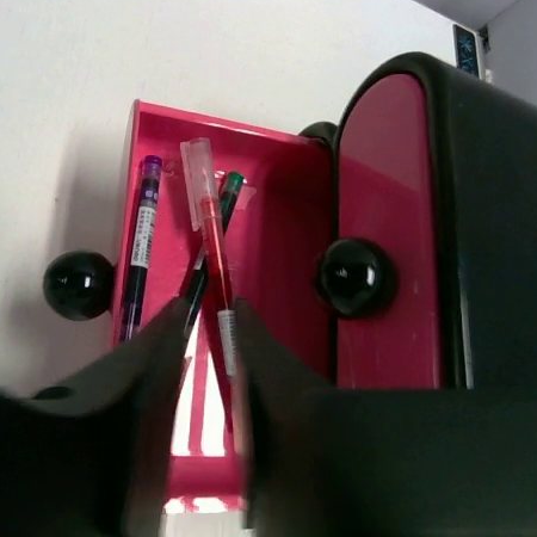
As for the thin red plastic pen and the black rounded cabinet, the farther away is the thin red plastic pen.
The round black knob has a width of 1.1 inches.
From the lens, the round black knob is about 7.4 inches away.
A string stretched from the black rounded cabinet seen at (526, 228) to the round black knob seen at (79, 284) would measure 6.7 inches.
